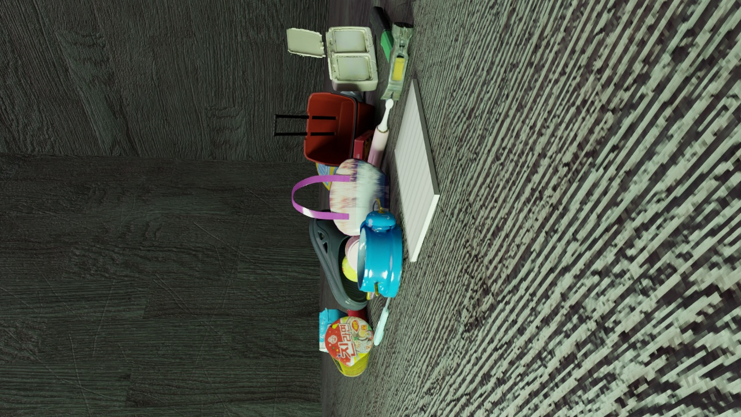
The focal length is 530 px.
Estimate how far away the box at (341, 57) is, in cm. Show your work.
Edges: (287, 49), (375, 49)
Physical size ≈ 17.7 cm
Size in pixels = 375 - 287 = 88 px
Distance from the camera = focal length * physical size / size in pixels = 530 * 17.7 / 88 = 106.6 cm
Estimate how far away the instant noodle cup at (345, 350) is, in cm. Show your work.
Edges: (348, 315), (348, 376)
Physical size ≈ 12.8 cm
Size in pixels = 376 - 315 = 61 px
Distance from the camera = focal length * physical size / size in pixels = 530 * 12.8 / 61 = 111.2 cm
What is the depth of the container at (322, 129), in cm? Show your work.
Edges: (274, 128), (371, 128)
Physical size ≈ 19.6 cm
Size in pixels = 371 - 274 = 97 px
Distance from the camera = focal length * physical size / size in pixels = 530 * 19.6 / 97 = 107.1 cm
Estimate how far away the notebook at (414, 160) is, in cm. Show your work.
Edges: (415, 79), (411, 262)
Physical size ≈ 24.9 cm
Size in pixels = sqrt((415 - 411)^2 + (262 - 79)^2) = 183 px
Distance from the camera = focal length * physical size / size in pixels = 530 * 24.9 / 183 = 72.1 cm
